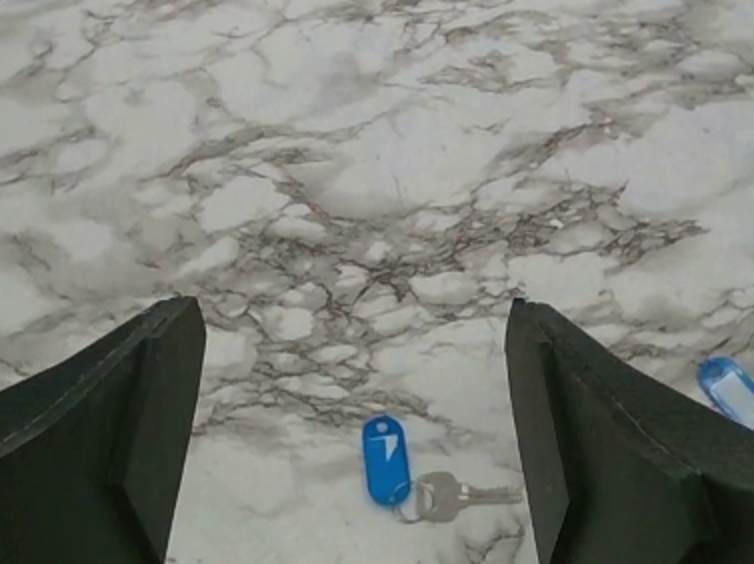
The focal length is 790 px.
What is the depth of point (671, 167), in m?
0.509
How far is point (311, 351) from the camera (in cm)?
44.8
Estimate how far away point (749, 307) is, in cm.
44.9
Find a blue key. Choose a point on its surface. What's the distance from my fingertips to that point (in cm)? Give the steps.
Where the fingertips would meet: at (352, 321), depth ≈ 14.9 cm
Blue key: at (389, 481), depth ≈ 39.6 cm
Forward = object depth − fingertip depth = 39.6 − 14.9 = 24.7 cm
Right of the fingertips ≈ 0.7 cm
Down from the fingertips ≈ 11.2 cm
Straight-line distance = √(forward² + right² + down²) = √(24.7² + 0.7² + 11.2²) = 27.1 cm
